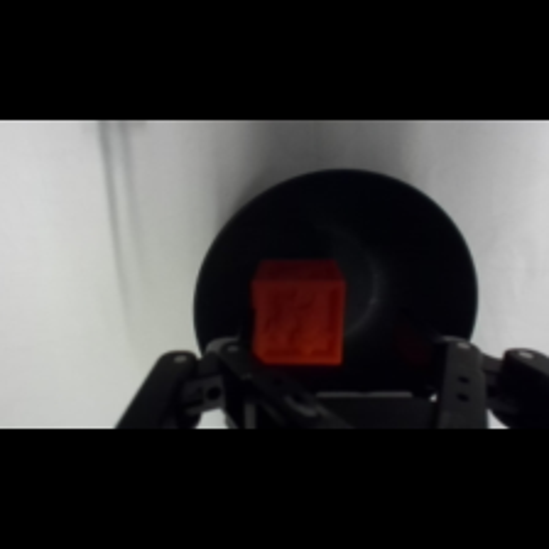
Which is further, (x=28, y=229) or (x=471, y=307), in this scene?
(x=28, y=229)

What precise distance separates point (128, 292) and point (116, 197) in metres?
0.07

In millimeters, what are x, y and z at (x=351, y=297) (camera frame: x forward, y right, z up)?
(237, 61, -16)

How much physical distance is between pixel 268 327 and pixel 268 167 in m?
0.12

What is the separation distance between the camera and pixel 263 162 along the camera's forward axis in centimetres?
21.9

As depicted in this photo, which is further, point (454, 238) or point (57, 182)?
point (57, 182)

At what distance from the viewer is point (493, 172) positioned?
0.736 feet

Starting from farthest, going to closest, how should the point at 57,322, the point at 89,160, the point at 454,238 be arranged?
the point at 57,322, the point at 89,160, the point at 454,238

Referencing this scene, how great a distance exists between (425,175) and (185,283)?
0.20 meters

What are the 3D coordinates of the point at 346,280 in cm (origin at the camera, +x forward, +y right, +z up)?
(23.4, 5.6, -0.2)

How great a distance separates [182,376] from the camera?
0.314 feet

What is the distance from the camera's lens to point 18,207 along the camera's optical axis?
221 millimetres

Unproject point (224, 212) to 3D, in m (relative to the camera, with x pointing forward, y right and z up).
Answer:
(0.226, -0.039, 0.051)

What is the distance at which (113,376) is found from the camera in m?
0.25

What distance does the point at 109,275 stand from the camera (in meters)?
0.23

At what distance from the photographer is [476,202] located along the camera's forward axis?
0.23 meters

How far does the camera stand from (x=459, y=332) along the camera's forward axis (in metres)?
0.19

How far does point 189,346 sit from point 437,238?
0.20m

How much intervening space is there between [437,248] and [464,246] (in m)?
0.02

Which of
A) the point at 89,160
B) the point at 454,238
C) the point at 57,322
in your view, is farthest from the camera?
the point at 57,322

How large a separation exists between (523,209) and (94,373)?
37.4cm

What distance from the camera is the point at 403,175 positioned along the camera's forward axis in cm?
22.3

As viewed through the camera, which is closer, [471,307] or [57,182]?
[471,307]
